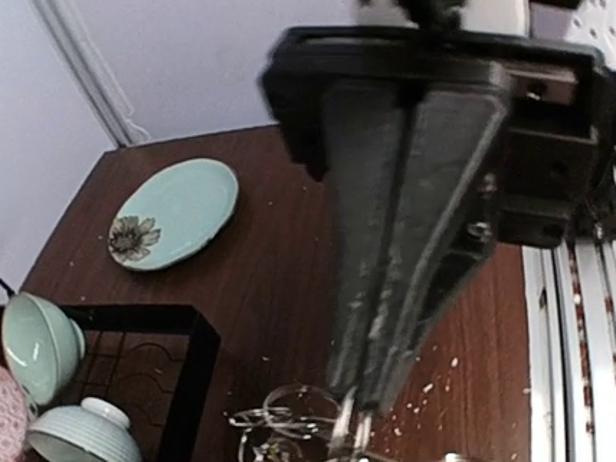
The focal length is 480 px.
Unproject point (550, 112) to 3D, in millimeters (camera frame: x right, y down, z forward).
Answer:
(68, -34, 123)

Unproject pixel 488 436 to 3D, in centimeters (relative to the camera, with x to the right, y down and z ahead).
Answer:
(14.2, 16.5, 34.3)

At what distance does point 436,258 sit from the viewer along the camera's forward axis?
0.348 ft

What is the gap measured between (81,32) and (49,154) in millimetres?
218

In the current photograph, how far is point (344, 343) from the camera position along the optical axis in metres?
0.10

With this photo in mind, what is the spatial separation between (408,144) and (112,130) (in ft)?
2.88

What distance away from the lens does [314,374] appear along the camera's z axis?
431mm

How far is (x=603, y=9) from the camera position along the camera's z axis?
334mm

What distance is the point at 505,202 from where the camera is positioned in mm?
145

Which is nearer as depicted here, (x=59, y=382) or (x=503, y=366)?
(x=503, y=366)

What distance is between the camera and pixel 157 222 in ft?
2.12

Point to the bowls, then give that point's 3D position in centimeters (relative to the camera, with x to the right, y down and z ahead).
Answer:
[41, 347], at (-29.9, 12.6, 47.4)

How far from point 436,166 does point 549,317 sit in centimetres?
35.8

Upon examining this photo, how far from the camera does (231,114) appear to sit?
821mm

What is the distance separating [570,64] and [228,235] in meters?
0.51

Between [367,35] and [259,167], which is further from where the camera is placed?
[259,167]

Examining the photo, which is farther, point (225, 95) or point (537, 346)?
point (225, 95)

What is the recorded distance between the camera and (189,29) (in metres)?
0.71
